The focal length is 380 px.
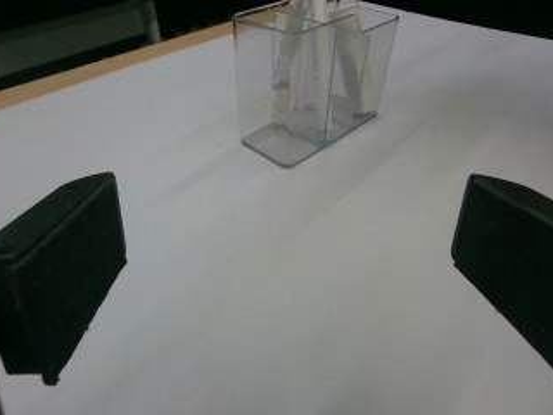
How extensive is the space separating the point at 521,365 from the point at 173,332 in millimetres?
169

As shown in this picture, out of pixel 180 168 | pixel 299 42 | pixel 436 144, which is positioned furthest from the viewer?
pixel 436 144

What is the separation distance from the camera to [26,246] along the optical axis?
6.0 cm

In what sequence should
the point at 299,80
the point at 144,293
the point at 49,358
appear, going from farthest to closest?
the point at 299,80 > the point at 144,293 > the point at 49,358

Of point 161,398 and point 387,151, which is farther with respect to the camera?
point 387,151

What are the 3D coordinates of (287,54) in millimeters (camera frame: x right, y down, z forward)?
(7, -96, 235)

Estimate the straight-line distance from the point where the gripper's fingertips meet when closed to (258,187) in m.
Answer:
0.17

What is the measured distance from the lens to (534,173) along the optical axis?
11.54 inches

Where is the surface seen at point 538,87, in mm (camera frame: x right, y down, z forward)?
(276, -127, 405)

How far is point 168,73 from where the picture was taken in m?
0.43

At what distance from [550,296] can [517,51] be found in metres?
0.53

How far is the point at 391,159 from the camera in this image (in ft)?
1.00

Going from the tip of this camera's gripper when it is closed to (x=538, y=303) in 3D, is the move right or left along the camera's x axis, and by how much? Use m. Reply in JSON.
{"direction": "right", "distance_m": 0.045}

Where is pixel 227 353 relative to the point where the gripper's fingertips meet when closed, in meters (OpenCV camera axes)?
(-0.030, 0.070, 0.072)

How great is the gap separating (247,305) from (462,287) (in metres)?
0.12

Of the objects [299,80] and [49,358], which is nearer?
[49,358]

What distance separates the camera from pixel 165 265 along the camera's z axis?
0.735ft

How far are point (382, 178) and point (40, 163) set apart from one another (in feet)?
0.91

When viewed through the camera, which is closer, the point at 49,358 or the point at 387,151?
the point at 49,358

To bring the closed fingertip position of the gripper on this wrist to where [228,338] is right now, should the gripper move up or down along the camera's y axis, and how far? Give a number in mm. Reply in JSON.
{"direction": "down", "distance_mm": 64}

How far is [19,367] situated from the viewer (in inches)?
2.47

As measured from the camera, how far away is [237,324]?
0.641 ft

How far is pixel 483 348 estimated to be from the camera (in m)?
0.19

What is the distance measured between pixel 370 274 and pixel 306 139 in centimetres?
12.1

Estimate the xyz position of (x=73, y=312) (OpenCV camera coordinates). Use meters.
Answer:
(-0.040, 0.021, 0.072)

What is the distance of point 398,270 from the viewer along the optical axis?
0.731 ft

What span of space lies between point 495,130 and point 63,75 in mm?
500
